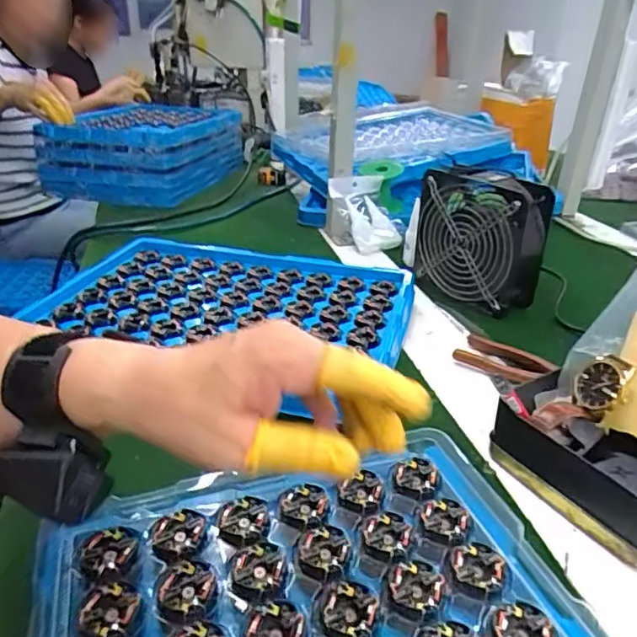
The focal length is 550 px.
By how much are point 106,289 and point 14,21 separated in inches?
40.79

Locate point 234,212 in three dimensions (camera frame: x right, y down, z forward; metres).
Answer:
(-0.149, -0.188, 0.984)

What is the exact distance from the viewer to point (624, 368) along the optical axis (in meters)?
0.40

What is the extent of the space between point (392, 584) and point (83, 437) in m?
0.18

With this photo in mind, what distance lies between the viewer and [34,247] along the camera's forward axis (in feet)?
4.66

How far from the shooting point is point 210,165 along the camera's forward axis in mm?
1157

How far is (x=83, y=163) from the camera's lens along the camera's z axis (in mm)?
984

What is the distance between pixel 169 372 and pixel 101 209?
2.779ft

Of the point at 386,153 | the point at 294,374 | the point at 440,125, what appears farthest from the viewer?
the point at 440,125

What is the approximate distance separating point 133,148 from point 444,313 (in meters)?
0.62

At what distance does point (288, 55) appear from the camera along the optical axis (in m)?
1.09

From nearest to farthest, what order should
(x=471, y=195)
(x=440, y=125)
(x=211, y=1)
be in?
1. (x=471, y=195)
2. (x=440, y=125)
3. (x=211, y=1)

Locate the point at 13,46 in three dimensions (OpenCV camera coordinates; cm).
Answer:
(-70.4, -62.6, 127.5)

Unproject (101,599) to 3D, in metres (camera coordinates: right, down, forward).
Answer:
(-0.114, 0.148, 0.292)

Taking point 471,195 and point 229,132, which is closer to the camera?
point 471,195

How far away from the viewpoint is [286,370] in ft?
0.79

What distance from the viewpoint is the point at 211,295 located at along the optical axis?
24.25 inches

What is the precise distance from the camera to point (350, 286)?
0.64 m

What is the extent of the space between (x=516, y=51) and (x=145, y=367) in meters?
1.28

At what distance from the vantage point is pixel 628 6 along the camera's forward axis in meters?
0.81

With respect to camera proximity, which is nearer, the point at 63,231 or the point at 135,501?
the point at 135,501

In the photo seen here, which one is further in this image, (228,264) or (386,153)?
(386,153)

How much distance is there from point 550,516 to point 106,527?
0.989 ft
